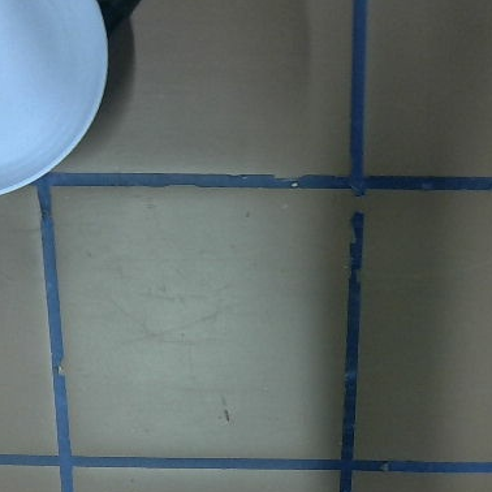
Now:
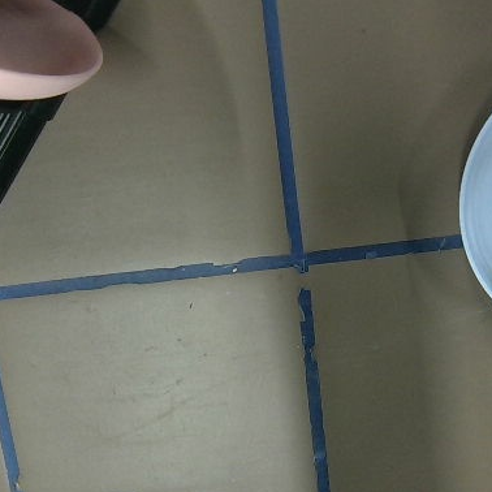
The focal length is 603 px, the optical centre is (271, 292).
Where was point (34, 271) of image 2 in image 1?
[102, 162]
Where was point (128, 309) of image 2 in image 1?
[187, 210]
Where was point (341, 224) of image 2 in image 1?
[402, 152]
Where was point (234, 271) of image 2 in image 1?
[294, 186]
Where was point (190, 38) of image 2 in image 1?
out of view
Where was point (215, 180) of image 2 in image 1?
[288, 94]
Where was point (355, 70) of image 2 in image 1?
[438, 2]
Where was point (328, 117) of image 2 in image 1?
[405, 45]
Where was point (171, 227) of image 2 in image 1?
[239, 135]
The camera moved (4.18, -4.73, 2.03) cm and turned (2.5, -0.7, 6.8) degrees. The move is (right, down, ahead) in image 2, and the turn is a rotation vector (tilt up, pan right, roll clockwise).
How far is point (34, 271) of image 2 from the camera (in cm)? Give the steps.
In image 1: (102, 162)
Lens distortion: small
Corrected for the turn = (102, 162) rotated by (-2.5, 0.7, -6.8) degrees = (99, 210)
Shift in x = 99 − 34 = 65 px
Pixels from centre = 99 − 271 = -172 px
Depth = (focal length × move right − pixels from centre × move ahead) ÷ shift = (603 × 4.18 − (-172) × 2.03) ÷ 65 = (2520.54 − (-349.16)) ÷ 65 = 2869.7 ÷ 65 = 44.1 cm
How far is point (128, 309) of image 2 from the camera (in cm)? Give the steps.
In image 1: (187, 210)
Lens distortion: small
Corrected for the turn = (187, 210) rotated by (-2.5, 0.7, -6.8) degrees = (187, 247)
Shift in y = 247 − 309 = -62 px
Pixels from centre = 247 − 292 = -45 px
Depth = (focal length × move down − pixels from centre × move ahead) ÷ shift = (603 × (-4.73) − (-45) × 2.03) ÷ (-62) = (-2852.19 − (-91.35)) ÷ (-62) = -2760.84 ÷ (-62) = 44.5 cm
